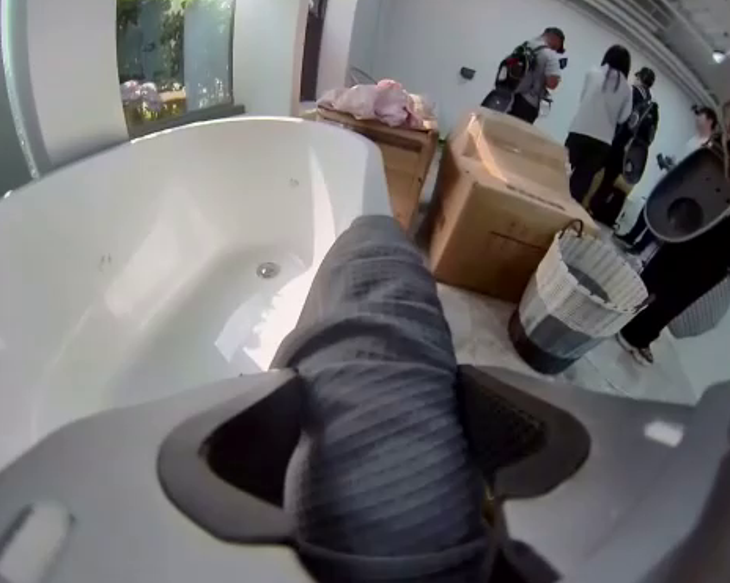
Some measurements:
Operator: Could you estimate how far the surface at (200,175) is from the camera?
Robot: 53.0 cm
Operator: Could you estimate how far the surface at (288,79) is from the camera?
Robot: 80.2 cm
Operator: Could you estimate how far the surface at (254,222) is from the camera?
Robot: 70.0 cm
